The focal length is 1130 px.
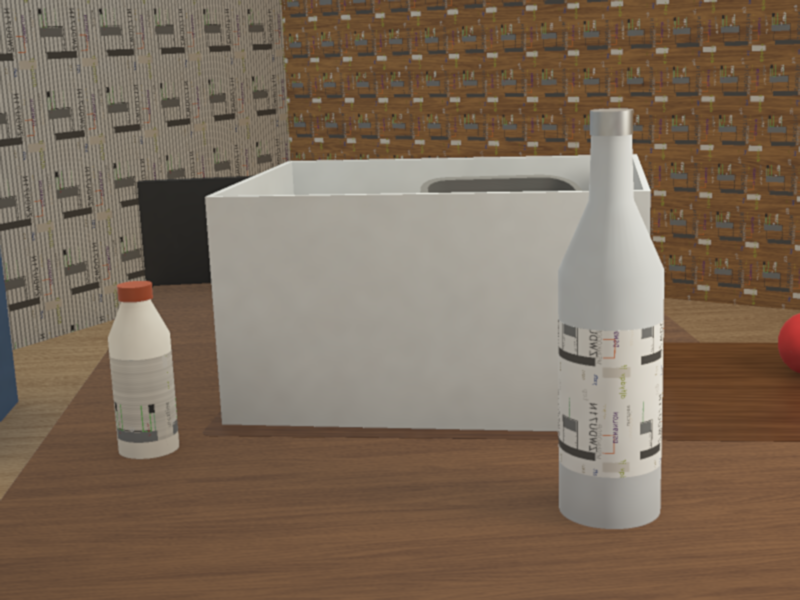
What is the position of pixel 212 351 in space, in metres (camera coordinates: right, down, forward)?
(-0.224, 0.061, 1.354)

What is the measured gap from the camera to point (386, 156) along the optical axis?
16.400 feet

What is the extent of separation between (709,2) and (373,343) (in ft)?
11.377

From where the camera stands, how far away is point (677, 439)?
1006 mm

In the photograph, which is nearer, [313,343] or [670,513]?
[670,513]

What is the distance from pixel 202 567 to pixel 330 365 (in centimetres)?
30.3

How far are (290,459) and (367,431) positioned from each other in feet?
0.304

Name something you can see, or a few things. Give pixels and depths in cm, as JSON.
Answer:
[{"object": "bottle", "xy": [142, 376], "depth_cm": 99.2}]

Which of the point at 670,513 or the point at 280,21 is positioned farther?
the point at 280,21

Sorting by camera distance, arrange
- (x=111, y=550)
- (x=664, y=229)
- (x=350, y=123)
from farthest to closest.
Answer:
(x=350, y=123) → (x=664, y=229) → (x=111, y=550)

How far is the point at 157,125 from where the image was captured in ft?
14.876

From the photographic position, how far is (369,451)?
1.006 m

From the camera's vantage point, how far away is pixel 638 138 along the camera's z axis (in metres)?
4.370

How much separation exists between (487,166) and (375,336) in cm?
32.9

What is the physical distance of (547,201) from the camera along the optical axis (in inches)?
39.06

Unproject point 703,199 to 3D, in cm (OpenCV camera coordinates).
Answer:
(114.7, -38.0, 428.5)

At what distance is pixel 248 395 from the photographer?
1080 mm

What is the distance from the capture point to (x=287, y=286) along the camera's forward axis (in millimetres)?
1049
